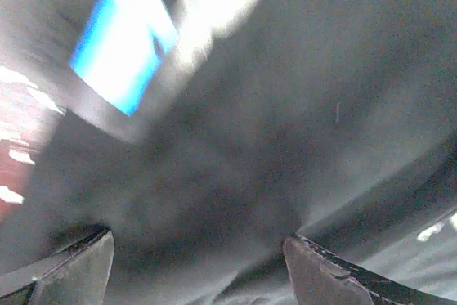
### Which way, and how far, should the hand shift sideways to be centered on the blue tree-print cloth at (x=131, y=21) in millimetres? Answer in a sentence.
I can't find the blue tree-print cloth in this picture.

